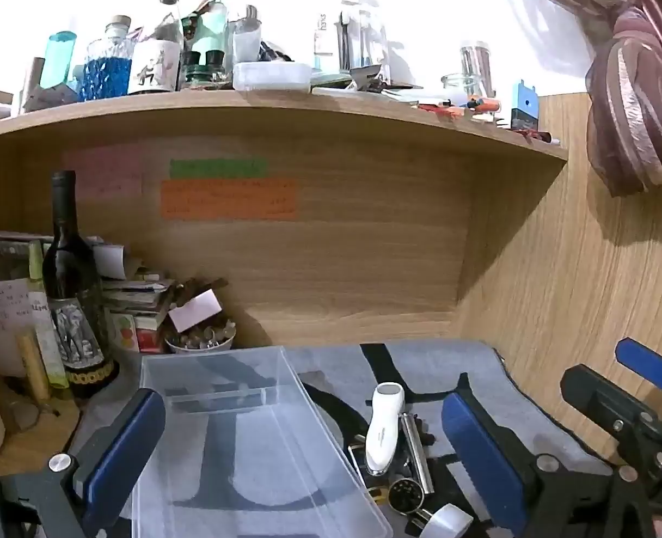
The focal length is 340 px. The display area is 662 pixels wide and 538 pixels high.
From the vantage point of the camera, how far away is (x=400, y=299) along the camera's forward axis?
0.60 meters

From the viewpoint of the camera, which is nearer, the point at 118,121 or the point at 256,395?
the point at 118,121

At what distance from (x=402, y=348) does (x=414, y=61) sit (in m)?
0.50

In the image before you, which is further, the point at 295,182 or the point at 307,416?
the point at 295,182

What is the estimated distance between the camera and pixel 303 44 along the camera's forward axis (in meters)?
0.42

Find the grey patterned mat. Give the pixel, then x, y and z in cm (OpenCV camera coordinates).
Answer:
(462,375), at (20.8, 16.1, 47.5)

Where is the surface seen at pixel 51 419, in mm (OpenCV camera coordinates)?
(-352, 184, 280)

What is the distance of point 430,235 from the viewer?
1.888 feet

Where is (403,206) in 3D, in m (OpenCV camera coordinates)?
(0.123, -0.106, 0.550)

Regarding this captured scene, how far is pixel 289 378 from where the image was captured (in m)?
0.35

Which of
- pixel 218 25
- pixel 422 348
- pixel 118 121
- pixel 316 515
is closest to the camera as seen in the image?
pixel 316 515

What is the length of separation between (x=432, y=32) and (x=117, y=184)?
60.7 cm

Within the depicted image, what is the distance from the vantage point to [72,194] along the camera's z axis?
27.4cm

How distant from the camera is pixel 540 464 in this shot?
6.1cm

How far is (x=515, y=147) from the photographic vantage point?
0.34 meters

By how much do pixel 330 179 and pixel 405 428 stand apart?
36.9 centimetres

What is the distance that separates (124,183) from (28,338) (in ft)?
0.89

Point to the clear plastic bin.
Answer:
[250, 462]

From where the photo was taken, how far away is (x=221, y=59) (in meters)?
0.32

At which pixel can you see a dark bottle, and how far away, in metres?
(73, 293), 0.278 metres
